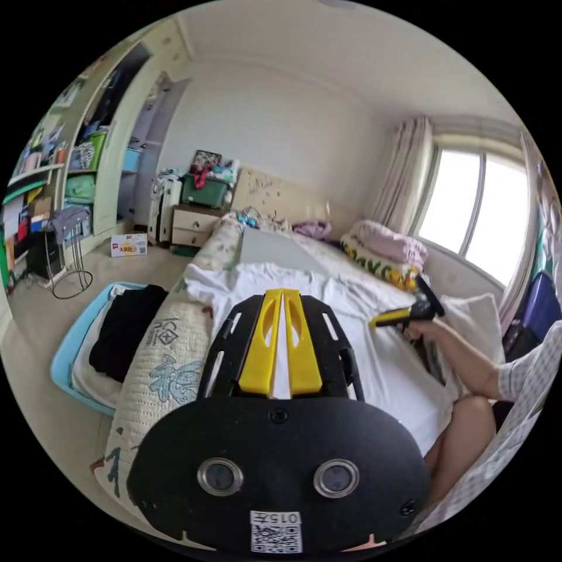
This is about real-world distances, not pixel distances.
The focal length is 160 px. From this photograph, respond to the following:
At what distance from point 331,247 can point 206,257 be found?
5.137 feet

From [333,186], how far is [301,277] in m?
2.138

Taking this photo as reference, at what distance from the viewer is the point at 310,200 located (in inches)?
81.99

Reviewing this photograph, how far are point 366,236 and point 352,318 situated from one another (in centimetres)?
143.4

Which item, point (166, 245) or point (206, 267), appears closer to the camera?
point (206, 267)

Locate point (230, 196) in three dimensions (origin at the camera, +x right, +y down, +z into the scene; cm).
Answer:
(-61.4, -103.2, 169.6)

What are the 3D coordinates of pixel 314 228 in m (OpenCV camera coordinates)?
(0.392, -0.732, 1.990)

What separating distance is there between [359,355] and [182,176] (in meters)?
2.045

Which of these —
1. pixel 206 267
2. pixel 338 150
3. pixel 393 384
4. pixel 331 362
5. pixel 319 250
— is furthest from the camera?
pixel 338 150

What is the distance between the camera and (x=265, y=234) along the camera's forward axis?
49.66 inches

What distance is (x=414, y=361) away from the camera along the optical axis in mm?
340

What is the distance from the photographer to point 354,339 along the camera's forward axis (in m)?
0.363

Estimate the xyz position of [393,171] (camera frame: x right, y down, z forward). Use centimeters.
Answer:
(157.7, -163.9, 168.7)

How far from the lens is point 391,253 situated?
1.248m

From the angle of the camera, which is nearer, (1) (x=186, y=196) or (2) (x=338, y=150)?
(1) (x=186, y=196)

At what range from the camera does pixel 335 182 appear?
80.90 inches

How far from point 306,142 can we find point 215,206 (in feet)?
4.863

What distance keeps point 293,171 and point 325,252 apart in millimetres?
1322

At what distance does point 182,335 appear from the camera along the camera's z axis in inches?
9.55

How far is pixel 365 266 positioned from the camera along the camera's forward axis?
1.455 meters

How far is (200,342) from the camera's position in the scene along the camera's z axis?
0.243 metres

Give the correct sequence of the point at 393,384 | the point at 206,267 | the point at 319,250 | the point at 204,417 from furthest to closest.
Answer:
1. the point at 319,250
2. the point at 206,267
3. the point at 393,384
4. the point at 204,417

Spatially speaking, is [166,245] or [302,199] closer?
[166,245]
